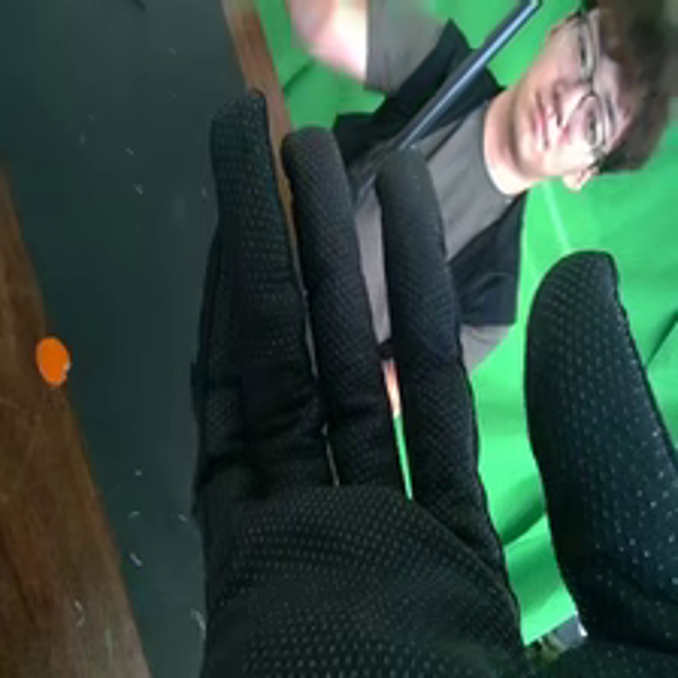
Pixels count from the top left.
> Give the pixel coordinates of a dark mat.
(92, 228)
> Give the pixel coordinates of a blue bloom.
Not found
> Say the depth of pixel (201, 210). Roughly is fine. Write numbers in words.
Twenty-eight centimetres
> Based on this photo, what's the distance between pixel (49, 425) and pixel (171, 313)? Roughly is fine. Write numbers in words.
Eight centimetres
